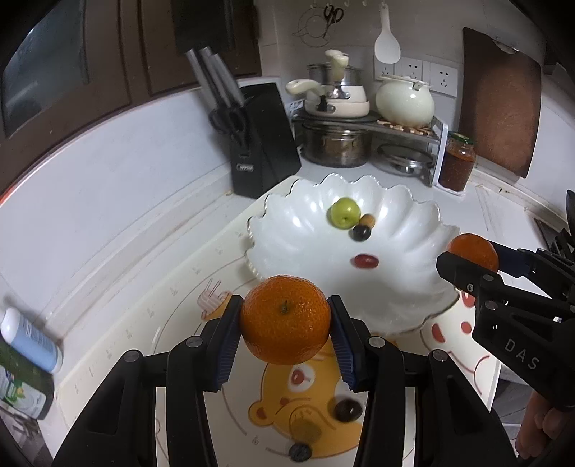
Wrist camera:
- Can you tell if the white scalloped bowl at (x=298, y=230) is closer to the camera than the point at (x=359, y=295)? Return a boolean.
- false
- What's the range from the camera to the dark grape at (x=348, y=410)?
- 15.1 centimeters
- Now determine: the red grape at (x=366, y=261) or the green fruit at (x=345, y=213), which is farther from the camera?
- the green fruit
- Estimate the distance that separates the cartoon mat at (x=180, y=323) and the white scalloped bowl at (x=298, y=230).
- 22.0 centimeters
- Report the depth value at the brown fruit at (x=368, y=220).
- 32.8 centimeters
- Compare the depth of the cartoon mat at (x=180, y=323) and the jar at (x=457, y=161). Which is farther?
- the jar
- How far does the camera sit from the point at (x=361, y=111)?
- 45.8 centimeters
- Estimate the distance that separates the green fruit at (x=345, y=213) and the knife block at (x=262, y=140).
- 20.7 centimeters
